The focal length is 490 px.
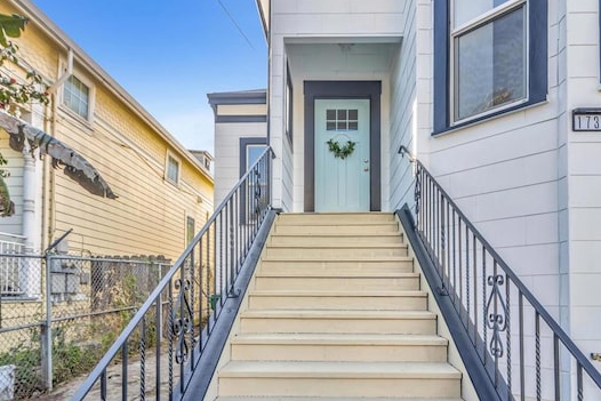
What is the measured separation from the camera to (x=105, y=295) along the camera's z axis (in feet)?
22.8

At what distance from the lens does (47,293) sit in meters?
5.06

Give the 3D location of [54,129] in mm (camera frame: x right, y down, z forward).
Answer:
(-3430, -988, 6850)

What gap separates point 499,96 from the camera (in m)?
3.70

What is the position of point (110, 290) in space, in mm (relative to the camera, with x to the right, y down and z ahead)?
(-2749, 1306, 7088)

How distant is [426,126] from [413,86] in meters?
0.56

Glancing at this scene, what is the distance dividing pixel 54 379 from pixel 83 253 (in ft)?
9.40

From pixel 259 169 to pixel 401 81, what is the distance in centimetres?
204

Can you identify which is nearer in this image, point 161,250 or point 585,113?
point 585,113

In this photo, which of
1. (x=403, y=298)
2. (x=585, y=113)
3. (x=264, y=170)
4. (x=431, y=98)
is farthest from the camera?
(x=264, y=170)

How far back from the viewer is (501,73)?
373 cm

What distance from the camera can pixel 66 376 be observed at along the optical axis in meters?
5.34

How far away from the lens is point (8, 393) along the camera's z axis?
458 cm

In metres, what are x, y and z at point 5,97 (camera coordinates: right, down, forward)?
(-2.59, -0.90, 4.33)

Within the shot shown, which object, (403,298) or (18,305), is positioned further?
(18,305)

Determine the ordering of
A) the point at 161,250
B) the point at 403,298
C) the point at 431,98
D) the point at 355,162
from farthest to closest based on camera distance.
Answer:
the point at 161,250, the point at 355,162, the point at 431,98, the point at 403,298

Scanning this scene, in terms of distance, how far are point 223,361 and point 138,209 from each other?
7.65 m

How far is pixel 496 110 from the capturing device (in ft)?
12.0

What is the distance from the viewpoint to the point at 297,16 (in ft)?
19.1

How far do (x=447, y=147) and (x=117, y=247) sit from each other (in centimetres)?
692

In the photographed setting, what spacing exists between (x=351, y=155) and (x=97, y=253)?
4569 millimetres

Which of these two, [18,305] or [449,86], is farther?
[18,305]

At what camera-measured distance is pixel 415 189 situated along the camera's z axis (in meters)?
4.49
